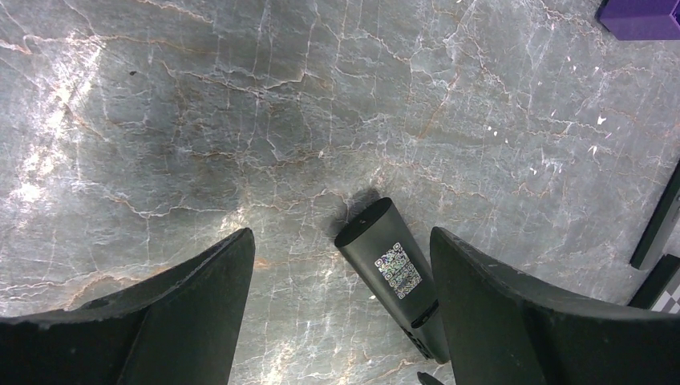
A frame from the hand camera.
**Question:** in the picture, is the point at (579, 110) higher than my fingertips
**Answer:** yes

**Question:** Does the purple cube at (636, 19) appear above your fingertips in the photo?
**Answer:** yes

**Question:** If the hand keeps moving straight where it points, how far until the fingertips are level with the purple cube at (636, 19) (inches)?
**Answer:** 5.2 in

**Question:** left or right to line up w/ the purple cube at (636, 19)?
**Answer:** right

